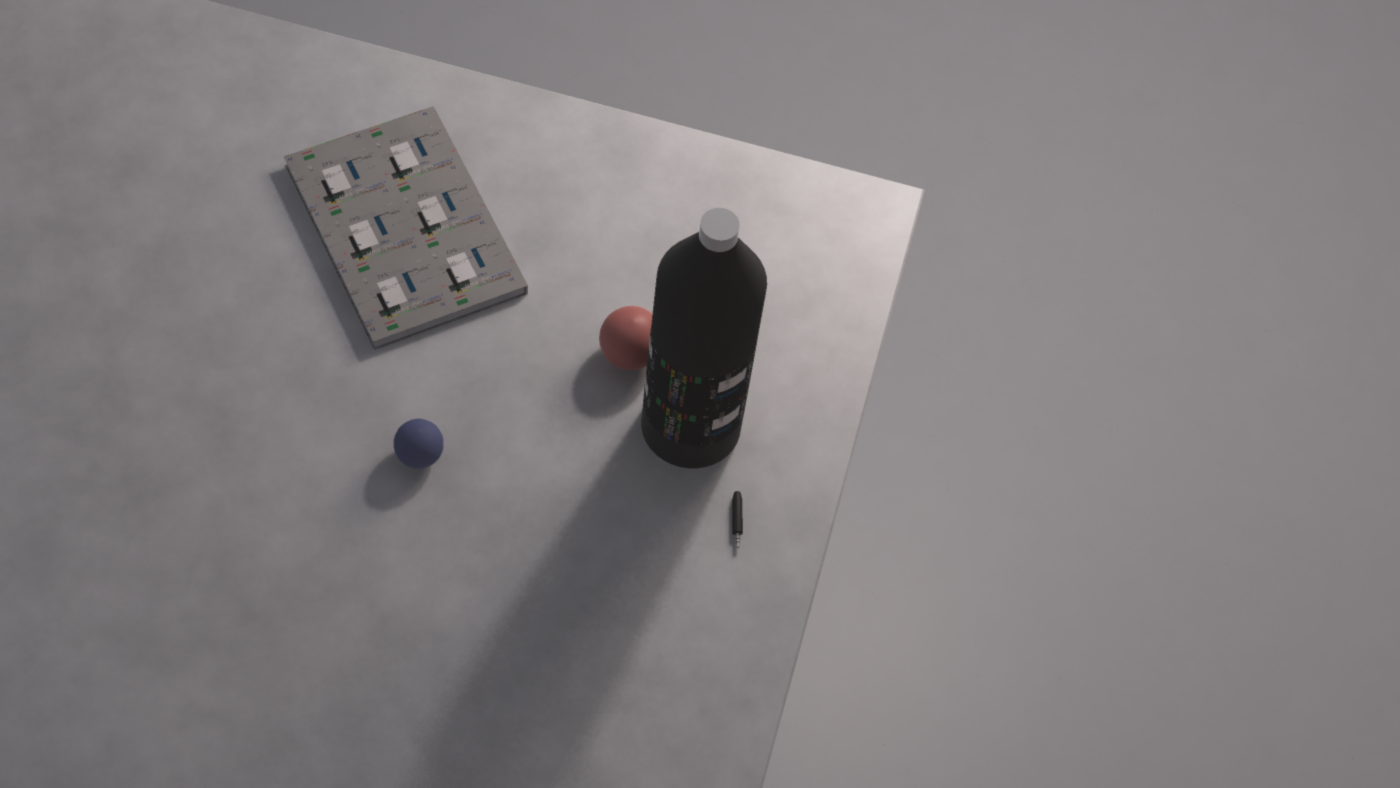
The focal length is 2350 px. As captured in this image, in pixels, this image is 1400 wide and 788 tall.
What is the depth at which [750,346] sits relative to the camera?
1.895 metres

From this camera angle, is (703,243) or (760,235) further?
(760,235)

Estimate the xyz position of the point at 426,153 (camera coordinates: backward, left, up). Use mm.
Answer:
(-2164, 252, 221)

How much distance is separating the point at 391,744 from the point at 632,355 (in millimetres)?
398

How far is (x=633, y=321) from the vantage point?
6.691 ft

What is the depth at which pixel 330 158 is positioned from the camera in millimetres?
2153

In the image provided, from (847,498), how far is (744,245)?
106.1 cm

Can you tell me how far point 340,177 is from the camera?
2.144 metres

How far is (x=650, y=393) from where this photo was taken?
1.975m

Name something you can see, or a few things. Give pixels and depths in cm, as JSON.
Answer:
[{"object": "book", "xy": [405, 227], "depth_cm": 212.1}, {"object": "bottle", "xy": [702, 343], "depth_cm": 185.7}]

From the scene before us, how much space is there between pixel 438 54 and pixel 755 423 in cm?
125.1

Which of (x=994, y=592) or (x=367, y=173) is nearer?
(x=367, y=173)

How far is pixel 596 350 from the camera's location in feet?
6.852

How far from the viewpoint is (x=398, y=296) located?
6.838ft

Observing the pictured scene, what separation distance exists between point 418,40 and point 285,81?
0.962m

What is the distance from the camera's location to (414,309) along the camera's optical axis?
2.079 m

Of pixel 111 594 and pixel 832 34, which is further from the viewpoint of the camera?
pixel 832 34

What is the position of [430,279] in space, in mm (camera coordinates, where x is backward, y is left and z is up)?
(-2096, 240, 102)
